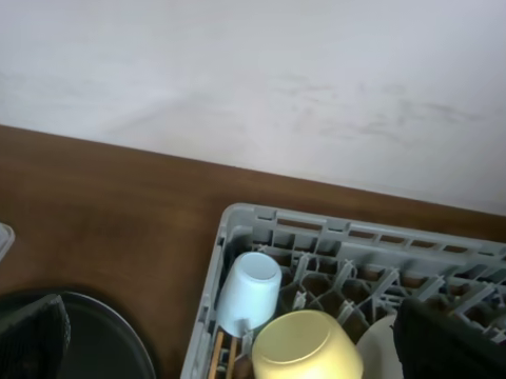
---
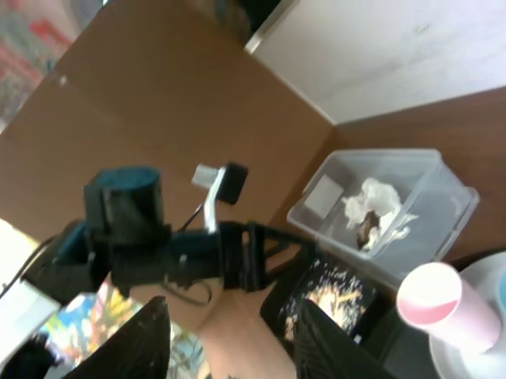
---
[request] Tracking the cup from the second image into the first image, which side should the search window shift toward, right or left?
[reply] Left.
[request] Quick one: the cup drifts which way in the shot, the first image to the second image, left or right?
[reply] Right.
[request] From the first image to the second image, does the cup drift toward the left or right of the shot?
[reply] Right.
